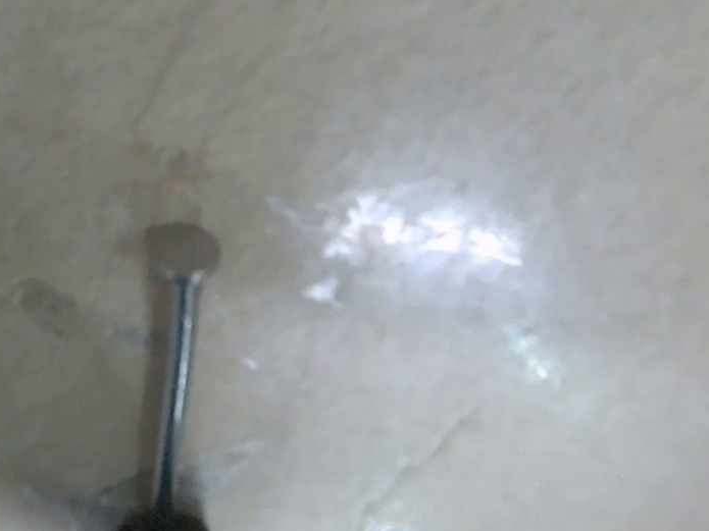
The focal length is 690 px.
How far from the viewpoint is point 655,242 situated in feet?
0.251

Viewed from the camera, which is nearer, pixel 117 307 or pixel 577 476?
pixel 117 307

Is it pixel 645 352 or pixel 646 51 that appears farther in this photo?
pixel 645 352

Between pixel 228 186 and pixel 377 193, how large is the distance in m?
0.014

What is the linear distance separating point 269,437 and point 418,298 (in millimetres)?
24

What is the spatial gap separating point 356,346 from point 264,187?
2.3 centimetres

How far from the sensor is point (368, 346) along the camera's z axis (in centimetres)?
8.0

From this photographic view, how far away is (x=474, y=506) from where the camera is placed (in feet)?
0.324

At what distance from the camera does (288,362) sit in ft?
0.260

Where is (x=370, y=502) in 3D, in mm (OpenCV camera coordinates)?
(1, 27, 94)

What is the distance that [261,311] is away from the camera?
0.074m

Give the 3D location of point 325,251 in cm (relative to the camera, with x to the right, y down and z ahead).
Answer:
(-0.3, -0.2, 7.0)

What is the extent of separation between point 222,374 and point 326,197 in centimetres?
2.5

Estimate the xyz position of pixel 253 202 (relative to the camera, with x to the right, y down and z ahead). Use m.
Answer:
(-0.010, -0.006, 0.065)

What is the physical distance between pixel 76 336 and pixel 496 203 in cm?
4.5

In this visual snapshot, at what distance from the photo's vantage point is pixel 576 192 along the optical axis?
71mm

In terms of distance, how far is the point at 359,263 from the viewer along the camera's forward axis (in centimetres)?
7.2

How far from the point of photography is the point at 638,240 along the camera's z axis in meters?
0.076

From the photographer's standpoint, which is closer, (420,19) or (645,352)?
(420,19)

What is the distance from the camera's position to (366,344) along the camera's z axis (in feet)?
0.262
